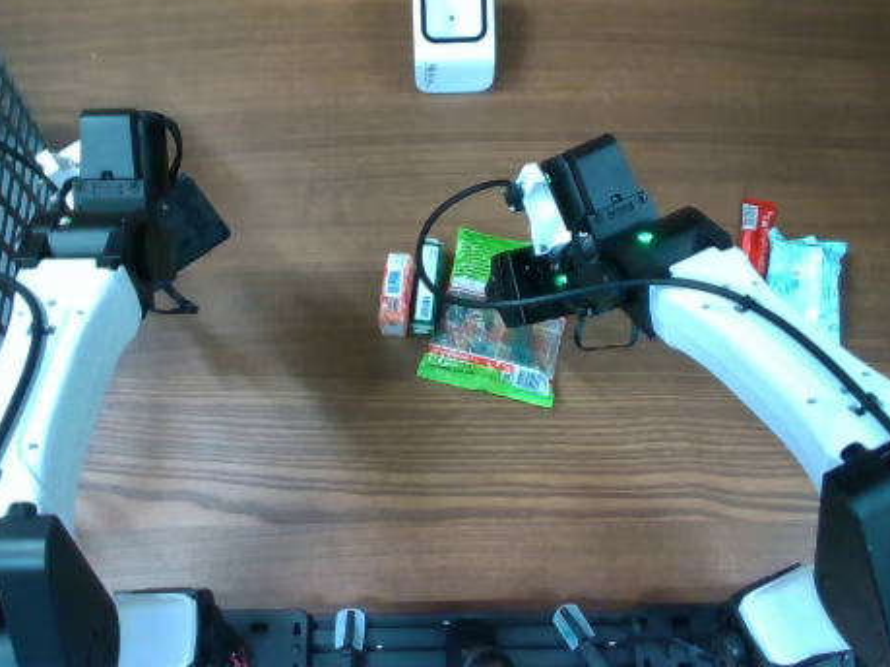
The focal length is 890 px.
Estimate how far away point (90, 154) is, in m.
0.611
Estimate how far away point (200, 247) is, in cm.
75.1
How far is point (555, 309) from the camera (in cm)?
76.0
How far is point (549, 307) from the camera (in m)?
0.758
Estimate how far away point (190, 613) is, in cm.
67.4
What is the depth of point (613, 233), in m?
0.646
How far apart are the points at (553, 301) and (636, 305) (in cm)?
15.3
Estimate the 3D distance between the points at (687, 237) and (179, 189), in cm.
43.2
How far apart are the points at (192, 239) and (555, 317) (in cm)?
31.5
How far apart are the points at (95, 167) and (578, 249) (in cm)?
36.7
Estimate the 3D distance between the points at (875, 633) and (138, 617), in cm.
44.2
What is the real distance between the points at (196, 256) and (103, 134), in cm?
16.2
